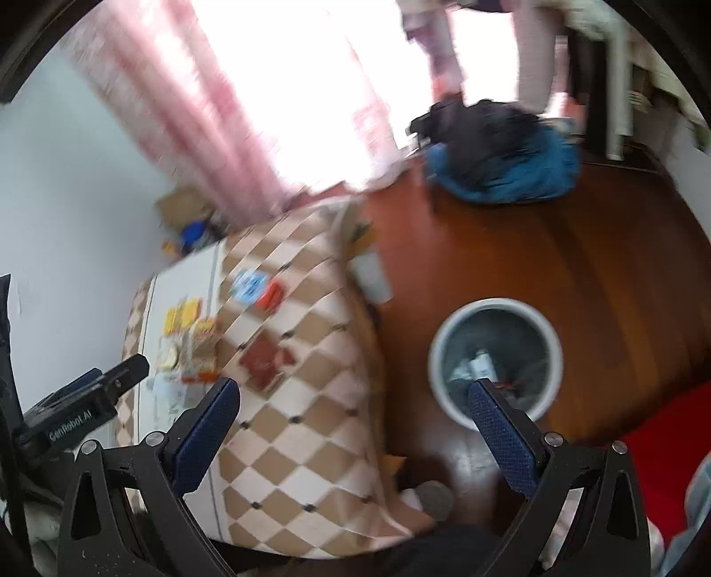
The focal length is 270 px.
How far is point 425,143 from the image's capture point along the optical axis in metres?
0.885

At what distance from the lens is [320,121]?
2.690 ft

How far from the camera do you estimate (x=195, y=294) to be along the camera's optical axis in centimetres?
46.5

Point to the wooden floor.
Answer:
(600, 266)

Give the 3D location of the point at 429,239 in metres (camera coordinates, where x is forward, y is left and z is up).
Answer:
(0.868, -0.253, 0.210)

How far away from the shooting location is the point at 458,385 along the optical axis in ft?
2.087

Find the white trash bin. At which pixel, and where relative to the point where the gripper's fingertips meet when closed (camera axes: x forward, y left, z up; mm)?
(496,360), offset (466, -349, -105)

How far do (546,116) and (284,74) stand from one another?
89.6 cm

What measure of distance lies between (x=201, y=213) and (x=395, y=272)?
2.810ft

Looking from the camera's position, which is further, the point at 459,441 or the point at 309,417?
the point at 459,441

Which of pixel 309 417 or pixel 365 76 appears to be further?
pixel 365 76

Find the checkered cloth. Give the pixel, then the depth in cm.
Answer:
(311, 400), 31.5 cm

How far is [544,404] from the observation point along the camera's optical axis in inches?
13.96

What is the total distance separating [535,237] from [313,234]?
75.6 centimetres

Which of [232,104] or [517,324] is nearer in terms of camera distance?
[517,324]

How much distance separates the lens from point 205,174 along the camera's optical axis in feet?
2.515

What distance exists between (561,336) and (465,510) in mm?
538

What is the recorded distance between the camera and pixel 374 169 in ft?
3.158

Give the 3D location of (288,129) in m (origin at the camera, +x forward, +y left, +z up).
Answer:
(0.858, 0.238, 0.646)

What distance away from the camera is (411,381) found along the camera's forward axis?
0.697 m
